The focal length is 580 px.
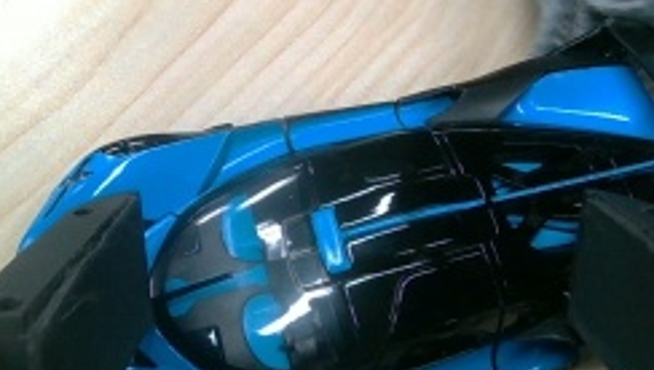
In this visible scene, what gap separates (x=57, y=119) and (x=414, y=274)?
3.82 inches

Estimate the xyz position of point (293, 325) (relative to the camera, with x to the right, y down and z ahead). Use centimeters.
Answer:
(-0.6, 2.4, 9.9)

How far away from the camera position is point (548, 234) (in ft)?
0.349

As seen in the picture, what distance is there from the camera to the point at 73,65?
14.8cm

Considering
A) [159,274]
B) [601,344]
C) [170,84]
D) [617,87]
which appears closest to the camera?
[601,344]

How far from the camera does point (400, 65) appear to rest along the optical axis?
0.523 feet

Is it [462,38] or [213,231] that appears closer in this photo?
[213,231]

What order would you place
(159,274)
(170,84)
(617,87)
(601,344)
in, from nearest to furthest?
(601,344) < (159,274) < (617,87) < (170,84)

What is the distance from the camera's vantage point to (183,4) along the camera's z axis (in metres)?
0.161

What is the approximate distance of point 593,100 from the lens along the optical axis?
124 mm

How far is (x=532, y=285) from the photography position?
10.3 centimetres

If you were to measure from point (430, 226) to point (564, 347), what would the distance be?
0.107ft

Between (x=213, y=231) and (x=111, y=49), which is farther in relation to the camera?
(x=111, y=49)

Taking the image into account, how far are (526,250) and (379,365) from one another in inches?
1.30

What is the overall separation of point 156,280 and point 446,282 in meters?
0.051

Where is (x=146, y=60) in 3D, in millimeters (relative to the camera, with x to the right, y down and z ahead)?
(-48, -33, 151)

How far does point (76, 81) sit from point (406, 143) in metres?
0.089

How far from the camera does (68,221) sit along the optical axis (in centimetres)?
8.1

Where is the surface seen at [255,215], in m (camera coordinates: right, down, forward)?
(-0.013, 0.006, 0.107)

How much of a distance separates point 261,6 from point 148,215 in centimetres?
7.9

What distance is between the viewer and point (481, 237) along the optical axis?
0.334 ft

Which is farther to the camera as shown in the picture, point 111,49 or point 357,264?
point 111,49

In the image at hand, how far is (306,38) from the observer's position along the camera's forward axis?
16.0 centimetres
